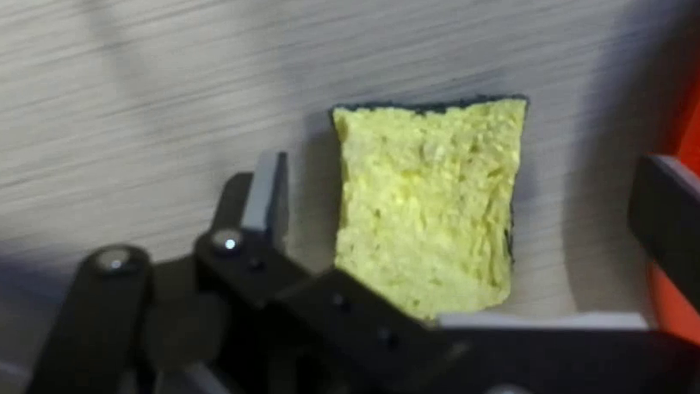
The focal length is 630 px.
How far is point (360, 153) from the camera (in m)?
0.166
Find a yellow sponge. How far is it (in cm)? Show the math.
Pixel: (430, 162)
Edges: (342, 211), (510, 208)
Span in the image = sqrt((510 - 342)^2 + (211 - 208)^2) = 168 px
Physical span ≈ 4.6 cm
Depth = focal length * physical span / span in the image = 630 * 4.6 / 168 = 17.2 cm
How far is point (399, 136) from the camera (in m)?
0.168
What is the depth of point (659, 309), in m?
0.180
